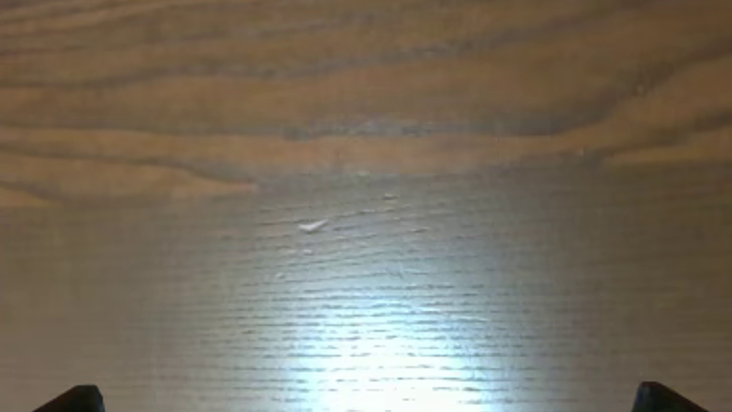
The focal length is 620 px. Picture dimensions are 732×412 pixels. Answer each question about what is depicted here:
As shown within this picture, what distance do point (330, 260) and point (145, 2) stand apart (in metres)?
0.133

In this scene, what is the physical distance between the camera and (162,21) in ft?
0.847

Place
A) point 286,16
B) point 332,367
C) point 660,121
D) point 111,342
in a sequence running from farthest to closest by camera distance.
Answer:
point 111,342 → point 332,367 → point 286,16 → point 660,121

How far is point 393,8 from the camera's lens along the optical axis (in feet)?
0.775

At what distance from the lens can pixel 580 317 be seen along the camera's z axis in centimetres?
24.4

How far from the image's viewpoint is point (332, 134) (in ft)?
0.825

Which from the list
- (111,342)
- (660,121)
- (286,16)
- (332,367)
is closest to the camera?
(660,121)

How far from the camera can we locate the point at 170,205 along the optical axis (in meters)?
0.275

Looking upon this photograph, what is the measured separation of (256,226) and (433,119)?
3.49 inches

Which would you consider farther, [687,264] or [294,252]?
[294,252]

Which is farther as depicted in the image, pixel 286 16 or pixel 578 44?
pixel 286 16

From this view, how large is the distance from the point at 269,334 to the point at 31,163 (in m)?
0.137

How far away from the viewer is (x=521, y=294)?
24.7 cm

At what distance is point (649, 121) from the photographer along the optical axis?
0.224m

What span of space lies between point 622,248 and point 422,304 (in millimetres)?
81

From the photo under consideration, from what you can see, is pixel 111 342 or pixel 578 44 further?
pixel 111 342

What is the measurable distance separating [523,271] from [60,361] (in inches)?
9.01

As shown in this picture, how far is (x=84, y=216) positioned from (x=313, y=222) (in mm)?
111

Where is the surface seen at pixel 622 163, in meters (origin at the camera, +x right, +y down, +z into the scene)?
(0.095, -0.016, 0.229)

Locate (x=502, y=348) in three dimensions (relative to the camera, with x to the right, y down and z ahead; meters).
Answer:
(0.056, 0.058, 0.253)

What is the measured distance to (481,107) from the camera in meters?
0.236

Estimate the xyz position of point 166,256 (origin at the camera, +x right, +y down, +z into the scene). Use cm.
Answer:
(-9.0, 2.3, 28.0)

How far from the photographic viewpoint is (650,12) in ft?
0.711
